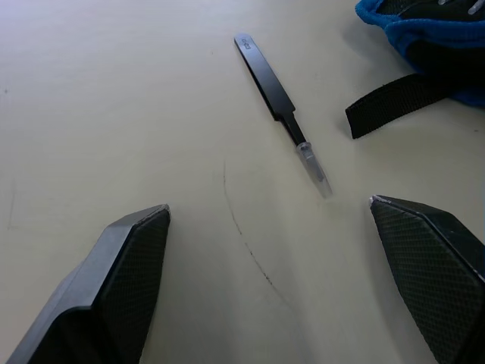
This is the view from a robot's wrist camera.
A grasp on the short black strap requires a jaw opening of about 1.5 centimetres.
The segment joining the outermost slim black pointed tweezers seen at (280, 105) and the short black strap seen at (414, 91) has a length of 5.9 centimetres.
